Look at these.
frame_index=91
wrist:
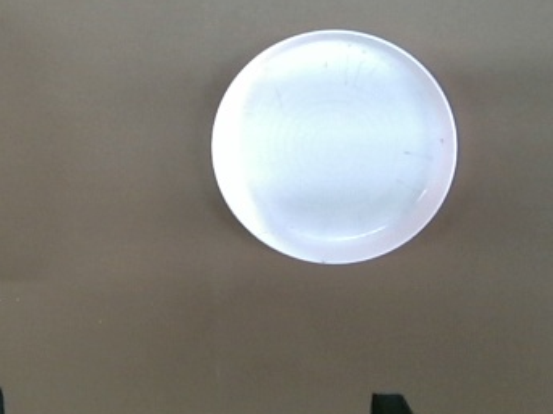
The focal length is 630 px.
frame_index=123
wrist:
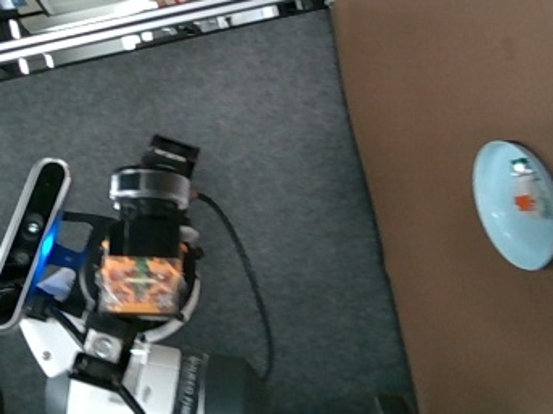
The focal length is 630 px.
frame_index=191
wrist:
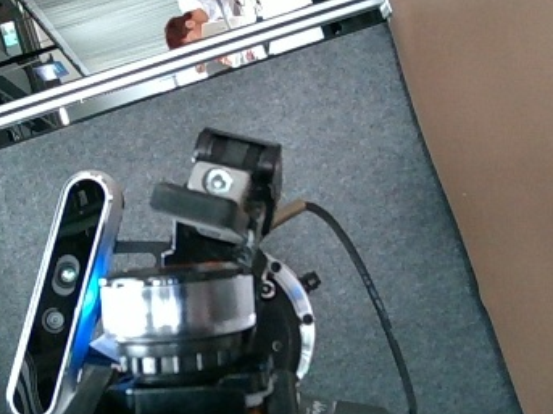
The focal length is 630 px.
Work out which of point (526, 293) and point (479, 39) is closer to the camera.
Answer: Point (479, 39)
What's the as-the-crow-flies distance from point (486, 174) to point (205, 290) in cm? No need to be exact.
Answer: 109 centimeters
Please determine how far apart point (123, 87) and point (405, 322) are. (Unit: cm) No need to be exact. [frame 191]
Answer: 79 centimeters
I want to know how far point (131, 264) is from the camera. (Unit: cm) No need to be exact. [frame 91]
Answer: 55 centimeters
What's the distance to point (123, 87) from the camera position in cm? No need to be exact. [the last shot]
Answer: 131 centimeters
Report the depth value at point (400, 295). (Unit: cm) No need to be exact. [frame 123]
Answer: 149 centimeters
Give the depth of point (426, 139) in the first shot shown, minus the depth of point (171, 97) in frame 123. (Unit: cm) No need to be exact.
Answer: -99 centimeters
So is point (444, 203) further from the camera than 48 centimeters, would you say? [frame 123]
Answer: Yep
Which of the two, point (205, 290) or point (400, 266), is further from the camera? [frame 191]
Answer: Point (400, 266)
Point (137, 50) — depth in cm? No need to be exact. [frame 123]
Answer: 144 centimeters
